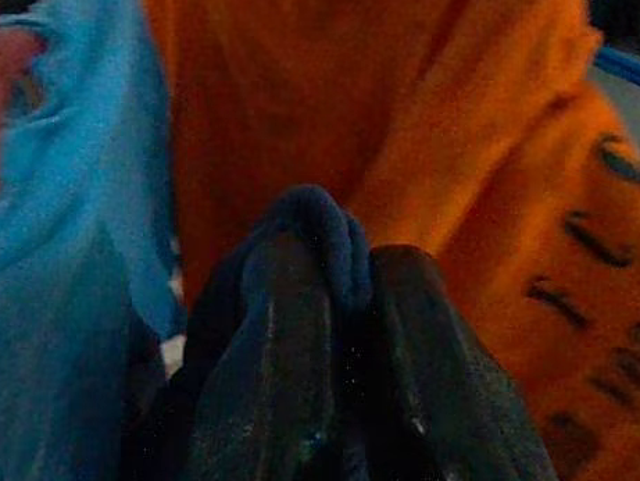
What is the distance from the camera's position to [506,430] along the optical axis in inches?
2.41

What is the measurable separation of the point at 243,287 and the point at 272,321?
1.6 centimetres

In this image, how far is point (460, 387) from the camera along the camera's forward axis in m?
0.063

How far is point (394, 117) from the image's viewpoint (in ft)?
0.663

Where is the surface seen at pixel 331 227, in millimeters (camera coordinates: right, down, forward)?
(2, -2, 87)

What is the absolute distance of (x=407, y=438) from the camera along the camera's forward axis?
61 mm

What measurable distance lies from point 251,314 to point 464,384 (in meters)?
0.027

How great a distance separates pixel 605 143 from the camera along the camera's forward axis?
168mm

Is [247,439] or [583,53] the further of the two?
[583,53]

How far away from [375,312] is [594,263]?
126mm

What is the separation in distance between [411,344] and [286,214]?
0.038 m

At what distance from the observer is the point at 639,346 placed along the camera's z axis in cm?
17.2

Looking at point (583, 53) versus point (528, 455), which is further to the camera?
point (583, 53)

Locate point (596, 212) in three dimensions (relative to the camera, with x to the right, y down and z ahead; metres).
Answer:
(0.084, -0.009, 0.172)

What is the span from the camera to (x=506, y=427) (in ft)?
0.202

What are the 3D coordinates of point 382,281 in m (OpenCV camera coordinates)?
(0.009, 0.006, 0.079)

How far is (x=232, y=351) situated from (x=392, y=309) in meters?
0.021

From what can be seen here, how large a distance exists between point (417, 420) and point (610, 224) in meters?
0.137

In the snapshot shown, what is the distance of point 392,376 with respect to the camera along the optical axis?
65mm

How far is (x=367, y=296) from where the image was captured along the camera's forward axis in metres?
0.079
